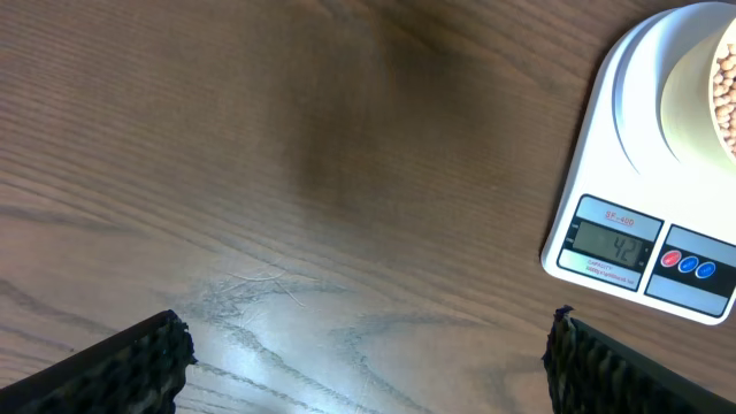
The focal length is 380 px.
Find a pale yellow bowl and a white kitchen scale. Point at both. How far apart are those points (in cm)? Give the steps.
Pale yellow bowl: at (698, 145), depth: about 22.8 cm
White kitchen scale: at (642, 239), depth: about 26.6 cm
Offset in the image plane: about 6.2 cm
Depth offset = 26.6 - 22.8 = 3.8 cm
Distance = sqrt(offset in the image plane^2 + depth offset^2) = sqrt(6.2^2 + 3.8^2) = 7.3 cm
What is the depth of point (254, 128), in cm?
25.6
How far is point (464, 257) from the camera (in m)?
0.271
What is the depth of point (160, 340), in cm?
8.5
